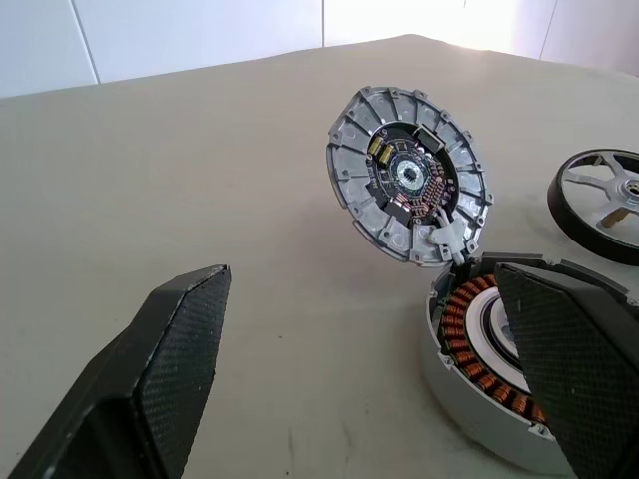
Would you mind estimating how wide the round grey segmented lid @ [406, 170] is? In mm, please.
79 mm
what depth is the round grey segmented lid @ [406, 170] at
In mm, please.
164 mm
